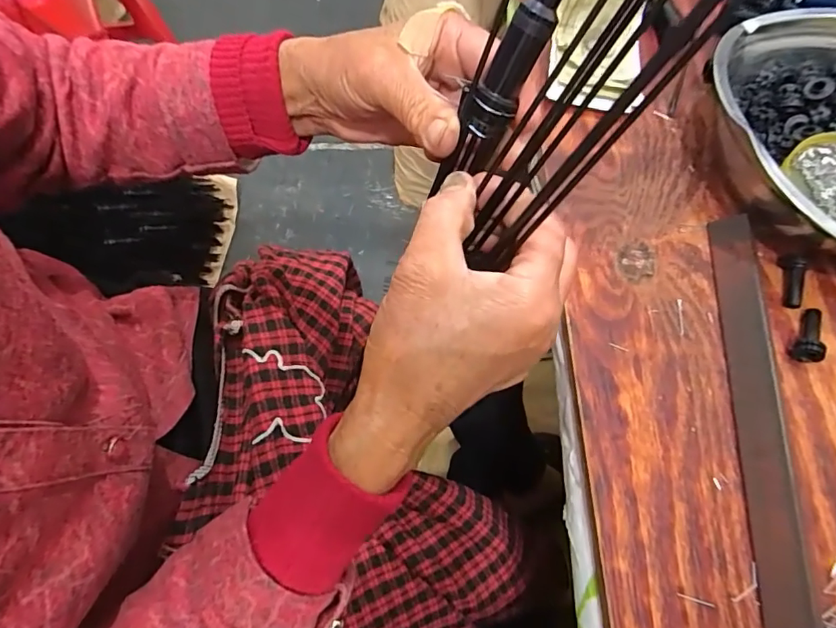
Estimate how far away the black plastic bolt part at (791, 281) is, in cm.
35.5
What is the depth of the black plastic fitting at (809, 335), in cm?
34.3
